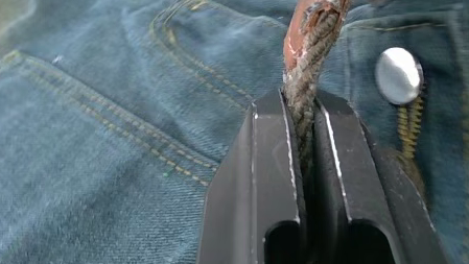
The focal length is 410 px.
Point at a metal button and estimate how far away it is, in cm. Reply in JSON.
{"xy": [398, 67], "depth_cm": 13.3}
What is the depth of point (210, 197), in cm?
6.5
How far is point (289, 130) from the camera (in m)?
0.071
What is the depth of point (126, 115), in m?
0.177
